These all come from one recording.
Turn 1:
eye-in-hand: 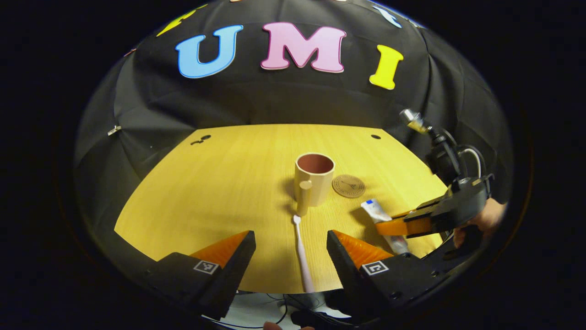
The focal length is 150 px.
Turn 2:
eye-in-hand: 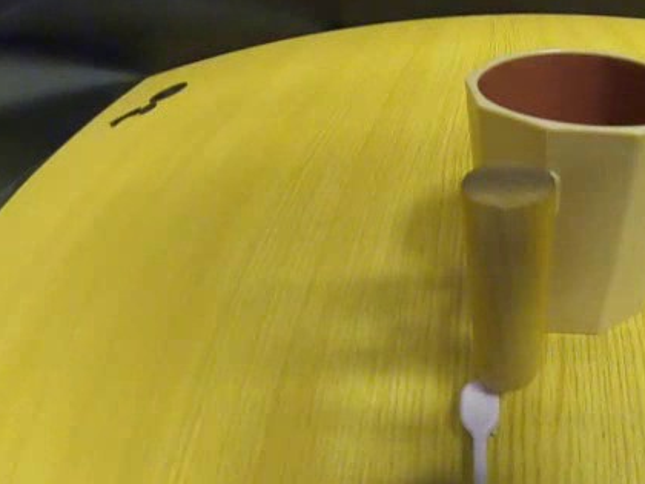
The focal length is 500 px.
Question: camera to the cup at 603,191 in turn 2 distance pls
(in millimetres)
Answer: I'd say 124 mm.

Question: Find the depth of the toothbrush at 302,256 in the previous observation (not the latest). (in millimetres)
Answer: Maybe 200 mm.

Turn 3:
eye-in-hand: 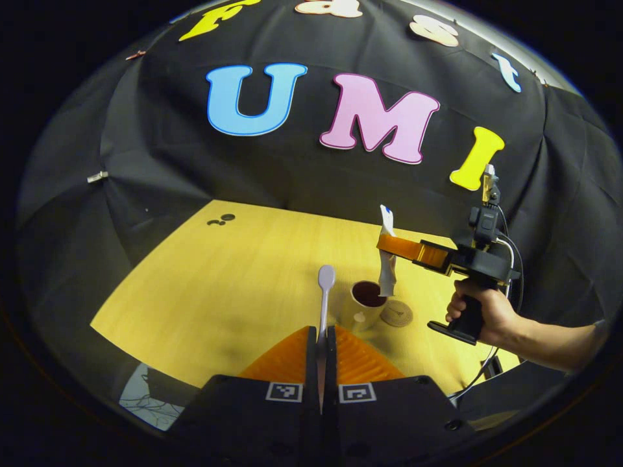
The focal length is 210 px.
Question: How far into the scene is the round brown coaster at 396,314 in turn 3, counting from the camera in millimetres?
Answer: Roughly 427 mm.

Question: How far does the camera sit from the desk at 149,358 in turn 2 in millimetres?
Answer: Roughly 237 mm from the viewpoint.

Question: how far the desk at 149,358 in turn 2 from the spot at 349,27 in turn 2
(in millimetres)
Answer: roughly 546 mm

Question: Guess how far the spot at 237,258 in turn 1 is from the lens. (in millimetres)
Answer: Its depth is about 85 mm.

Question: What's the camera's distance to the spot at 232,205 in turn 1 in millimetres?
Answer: Looks like 296 mm.

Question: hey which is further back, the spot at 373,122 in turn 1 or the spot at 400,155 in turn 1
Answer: The more distant is the spot at 373,122 in turn 1.

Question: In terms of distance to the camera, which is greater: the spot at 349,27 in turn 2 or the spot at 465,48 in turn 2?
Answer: The spot at 349,27 in turn 2 is the more distant one.

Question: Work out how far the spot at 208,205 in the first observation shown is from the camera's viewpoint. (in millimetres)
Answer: About 288 mm from the camera.

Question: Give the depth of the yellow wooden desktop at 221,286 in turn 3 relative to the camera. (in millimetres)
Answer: The yellow wooden desktop at 221,286 in turn 3 sits about 442 mm away.

